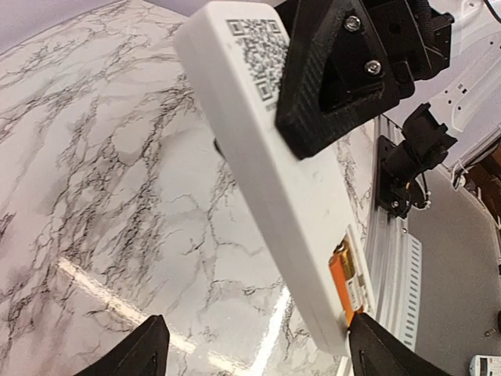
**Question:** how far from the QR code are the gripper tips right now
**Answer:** The gap is 10.0cm.

